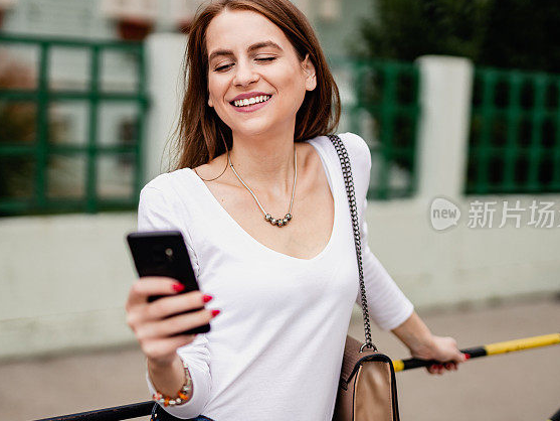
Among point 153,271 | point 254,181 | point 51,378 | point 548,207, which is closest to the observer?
point 153,271

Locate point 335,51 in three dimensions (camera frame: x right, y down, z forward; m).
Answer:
(0.87, -2.50, 13.34)

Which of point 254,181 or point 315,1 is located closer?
point 254,181

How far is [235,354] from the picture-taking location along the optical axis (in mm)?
1623

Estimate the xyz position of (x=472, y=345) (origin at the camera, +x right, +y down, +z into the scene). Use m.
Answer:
(1.37, 0.97, 6.06)

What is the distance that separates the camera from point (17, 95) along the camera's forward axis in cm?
504

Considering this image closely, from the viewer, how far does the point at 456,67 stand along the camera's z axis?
7.01 metres

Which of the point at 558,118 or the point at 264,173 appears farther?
the point at 558,118

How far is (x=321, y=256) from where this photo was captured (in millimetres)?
1693

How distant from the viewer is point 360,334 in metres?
6.11

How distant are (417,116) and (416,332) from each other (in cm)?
506

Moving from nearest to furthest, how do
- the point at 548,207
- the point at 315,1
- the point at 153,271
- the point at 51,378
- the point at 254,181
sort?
the point at 153,271 → the point at 254,181 → the point at 51,378 → the point at 548,207 → the point at 315,1

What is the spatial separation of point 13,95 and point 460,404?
10.5ft

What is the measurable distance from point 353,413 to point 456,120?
5577 mm

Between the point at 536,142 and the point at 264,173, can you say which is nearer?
the point at 264,173

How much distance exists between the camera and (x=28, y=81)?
21.0 ft

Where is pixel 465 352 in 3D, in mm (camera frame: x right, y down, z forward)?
(500, 380, 2282)

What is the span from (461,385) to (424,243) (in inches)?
75.6

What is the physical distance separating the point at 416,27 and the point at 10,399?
604 centimetres

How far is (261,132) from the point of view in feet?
5.80

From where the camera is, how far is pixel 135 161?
18.4 ft

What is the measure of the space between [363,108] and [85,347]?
2861mm

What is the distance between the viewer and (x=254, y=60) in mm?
1756
